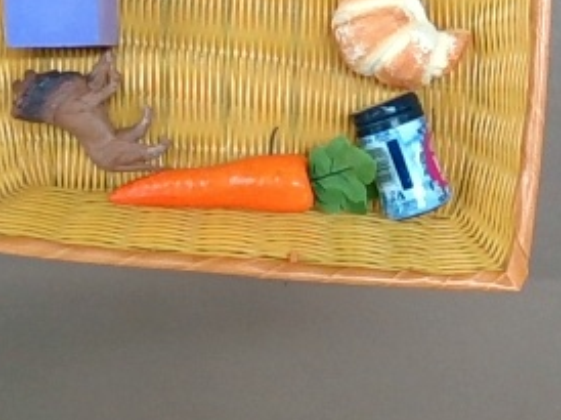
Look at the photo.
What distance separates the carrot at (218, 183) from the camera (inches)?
It's roughly 21.6 in from the lens.
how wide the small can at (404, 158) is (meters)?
My estimate is 0.040 m.
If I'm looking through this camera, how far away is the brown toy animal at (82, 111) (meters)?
0.541 m from the camera.
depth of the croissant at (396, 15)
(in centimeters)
It's 51.5 cm away.
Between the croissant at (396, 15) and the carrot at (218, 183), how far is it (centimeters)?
approx 16.6 cm
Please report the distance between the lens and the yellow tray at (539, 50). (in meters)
Looks like 0.497 m.
